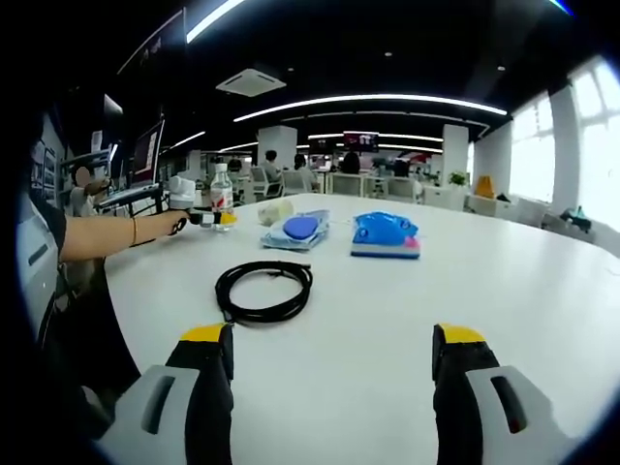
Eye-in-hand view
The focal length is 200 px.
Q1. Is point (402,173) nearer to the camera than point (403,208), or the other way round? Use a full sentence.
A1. Between point (403,208) and point (402,173), the lens is nearest to point (403,208).

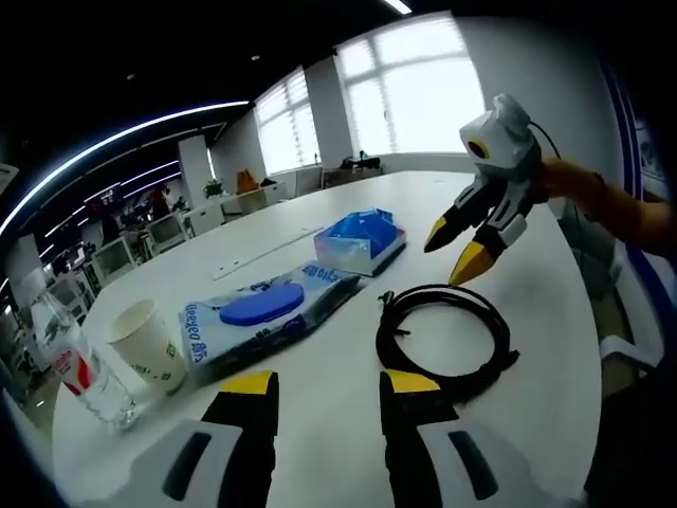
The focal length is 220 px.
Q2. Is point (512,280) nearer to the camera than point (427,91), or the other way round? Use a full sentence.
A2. Between point (427,91) and point (512,280), the lens is nearest to point (512,280).

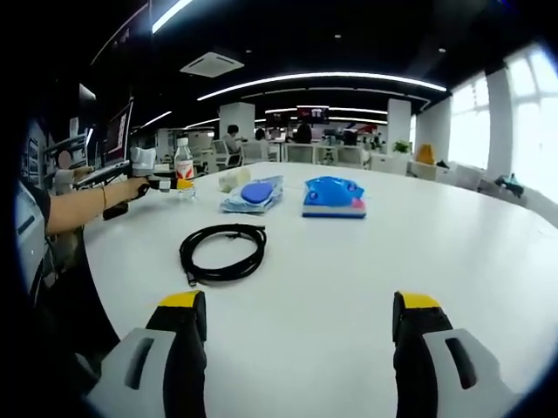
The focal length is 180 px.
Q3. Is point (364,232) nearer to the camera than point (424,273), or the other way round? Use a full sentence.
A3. Between point (424,273) and point (364,232), the lens is nearest to point (424,273).

